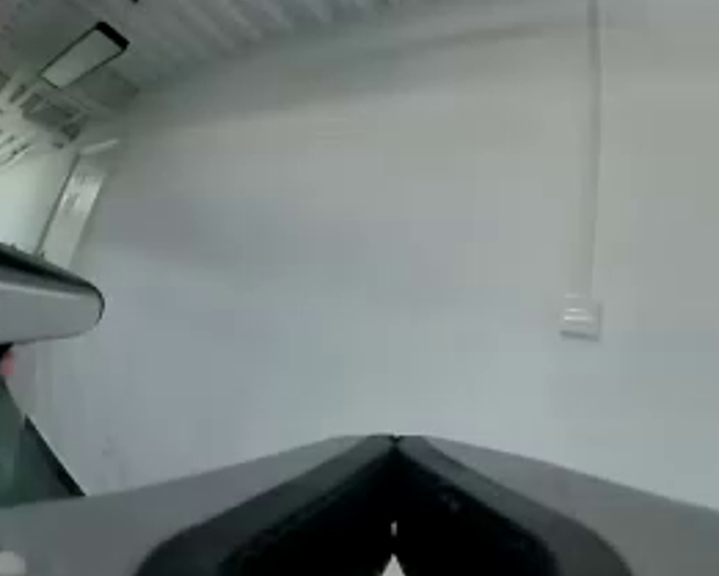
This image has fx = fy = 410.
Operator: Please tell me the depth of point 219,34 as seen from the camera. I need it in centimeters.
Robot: 201.6
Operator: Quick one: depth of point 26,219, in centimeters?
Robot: 357.8
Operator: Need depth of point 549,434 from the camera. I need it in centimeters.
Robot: 85.1
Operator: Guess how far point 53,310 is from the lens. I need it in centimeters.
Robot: 18.4
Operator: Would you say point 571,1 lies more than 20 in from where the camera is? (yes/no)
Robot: Yes
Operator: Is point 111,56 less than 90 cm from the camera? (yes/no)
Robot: No
